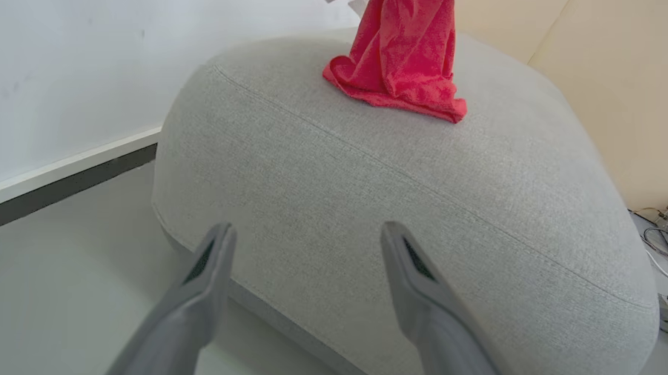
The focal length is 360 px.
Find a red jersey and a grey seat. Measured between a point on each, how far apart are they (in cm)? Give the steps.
Red jersey: at (409, 19), depth ≈ 32.9 cm
Grey seat: at (417, 218), depth ≈ 32.7 cm
Offset across the image ≈ 18.3 cm
Depth offset = 32.9 - 32.7 = 0.2 cm
Distance = √(offset across the image² + depth offset²) = √(18.3² + 0.2²) = 18.3 cm
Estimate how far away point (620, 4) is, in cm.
110.0
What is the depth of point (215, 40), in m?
0.71
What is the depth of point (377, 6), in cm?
33.1
